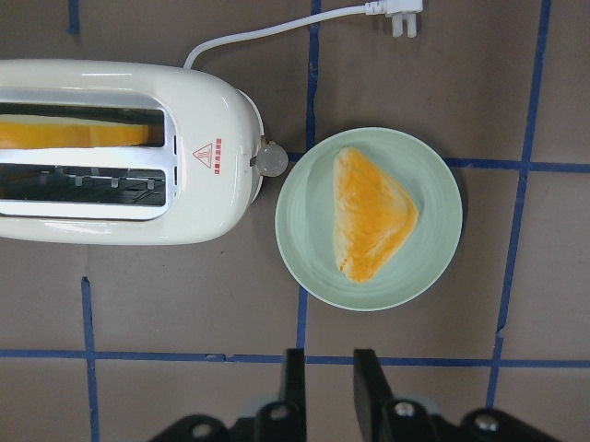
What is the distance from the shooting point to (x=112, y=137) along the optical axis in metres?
0.273

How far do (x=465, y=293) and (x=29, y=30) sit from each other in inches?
21.70

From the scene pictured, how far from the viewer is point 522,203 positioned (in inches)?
18.95

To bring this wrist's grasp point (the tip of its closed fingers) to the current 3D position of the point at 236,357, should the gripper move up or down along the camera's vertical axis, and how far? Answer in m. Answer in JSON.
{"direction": "down", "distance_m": 0.107}

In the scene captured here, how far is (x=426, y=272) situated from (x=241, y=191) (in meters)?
0.259

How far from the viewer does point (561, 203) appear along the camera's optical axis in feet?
1.583

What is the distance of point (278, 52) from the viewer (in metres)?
0.441

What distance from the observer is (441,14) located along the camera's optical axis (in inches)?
17.27

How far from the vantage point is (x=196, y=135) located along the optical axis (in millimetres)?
298

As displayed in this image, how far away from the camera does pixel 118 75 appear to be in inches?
11.43

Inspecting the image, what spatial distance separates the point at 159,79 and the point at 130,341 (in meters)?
0.334

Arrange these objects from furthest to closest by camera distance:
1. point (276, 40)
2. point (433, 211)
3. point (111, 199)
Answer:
point (433, 211) → point (276, 40) → point (111, 199)

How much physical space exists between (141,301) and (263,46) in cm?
31.4

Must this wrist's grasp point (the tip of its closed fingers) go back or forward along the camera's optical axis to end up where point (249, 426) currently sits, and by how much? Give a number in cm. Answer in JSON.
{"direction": "back", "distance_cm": 4.6}

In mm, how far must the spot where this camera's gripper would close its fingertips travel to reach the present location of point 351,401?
404

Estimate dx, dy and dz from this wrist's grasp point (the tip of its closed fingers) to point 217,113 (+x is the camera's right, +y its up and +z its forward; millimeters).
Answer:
(-69, 133, 138)

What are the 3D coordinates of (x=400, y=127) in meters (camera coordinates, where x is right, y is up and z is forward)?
(0.108, 0.098, 0.461)

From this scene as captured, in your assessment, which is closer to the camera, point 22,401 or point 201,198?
point 201,198

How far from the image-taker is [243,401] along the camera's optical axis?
0.520 m

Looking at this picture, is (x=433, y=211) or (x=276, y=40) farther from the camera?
(x=433, y=211)

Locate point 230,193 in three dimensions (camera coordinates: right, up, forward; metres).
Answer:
(-0.051, 0.018, 0.309)

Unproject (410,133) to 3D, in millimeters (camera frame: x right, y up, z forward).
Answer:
(120, 93, 462)

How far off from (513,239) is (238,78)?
356 mm

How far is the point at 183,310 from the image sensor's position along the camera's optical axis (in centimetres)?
49.4

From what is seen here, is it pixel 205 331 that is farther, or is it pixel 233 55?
pixel 205 331

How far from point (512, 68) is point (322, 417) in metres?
0.459

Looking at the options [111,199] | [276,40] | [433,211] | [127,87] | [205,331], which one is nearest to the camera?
[127,87]
